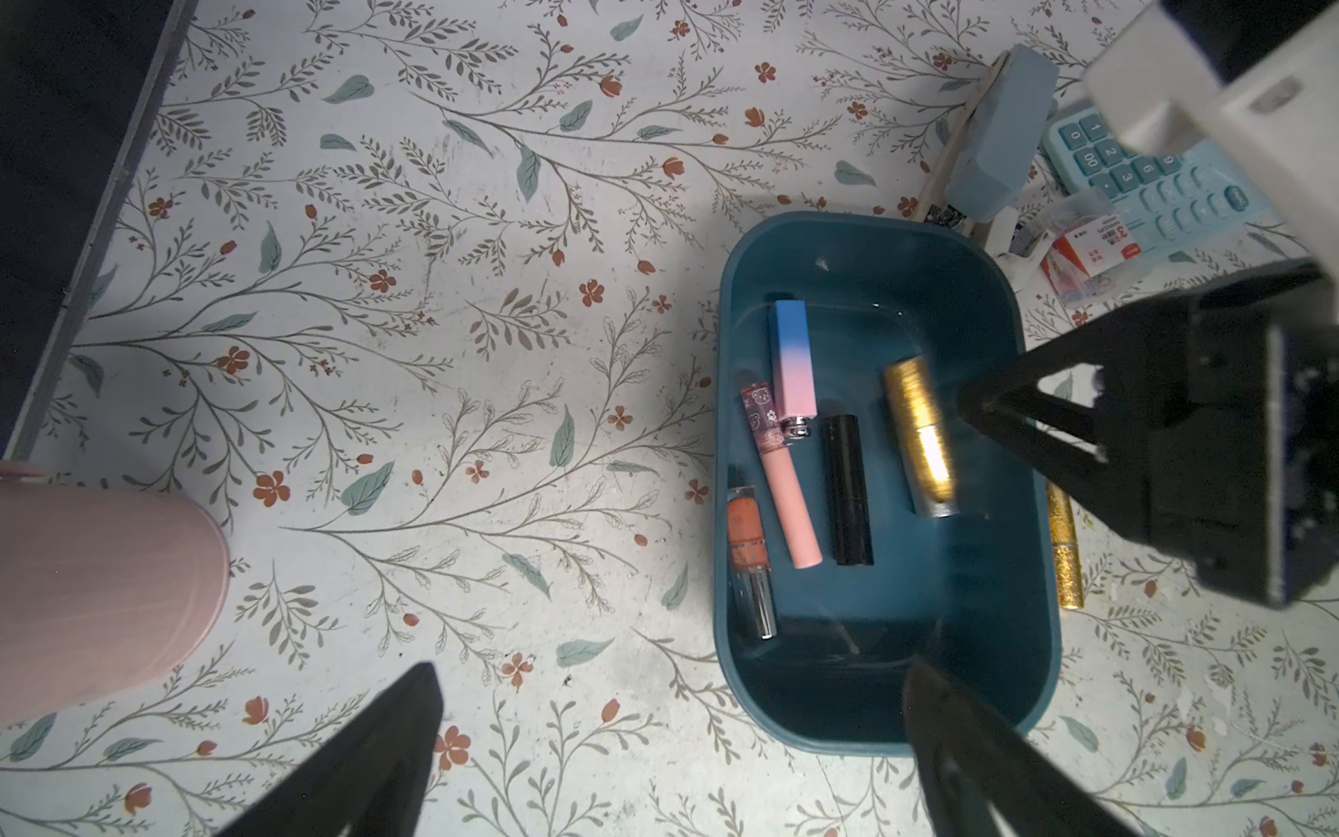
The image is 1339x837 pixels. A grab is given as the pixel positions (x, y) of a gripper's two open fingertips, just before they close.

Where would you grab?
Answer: [[808, 492], [871, 490]]

